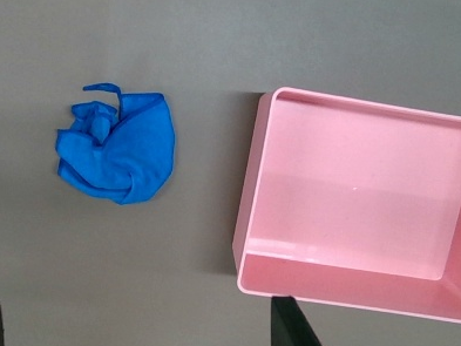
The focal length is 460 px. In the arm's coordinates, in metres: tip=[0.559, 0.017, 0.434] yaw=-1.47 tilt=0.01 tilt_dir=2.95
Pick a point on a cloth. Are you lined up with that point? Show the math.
Cloth: at (115, 155)
Spot straight below the gripper: (156, 144)
Error right in the picture ≈ -0.052 m
Error up in the picture ≈ -0.012 m
Picture right, in the arm's axes = (cos(yaw), sin(yaw)) = (cos(-1.47), sin(-1.47)) = (0.101, -0.995)
Picture up, in the arm's axes = (-sin(yaw), cos(yaw)) = (0.995, 0.101)
Move = error right × picture right + error up × picture up = -0.052 × (0.101, -0.995) + (-0.012) × (0.995, 0.101) = (-0.017, 0.051) m
Goal = tip + move = (0.559, 0.017) + (-0.017, 0.051) = (0.542, 0.068) m
Length of the move = √((-0.017)² + 0.051²) = 0.054 m
Lined up (within 0.02 m)? 0.054 ≥ 0.02, so no
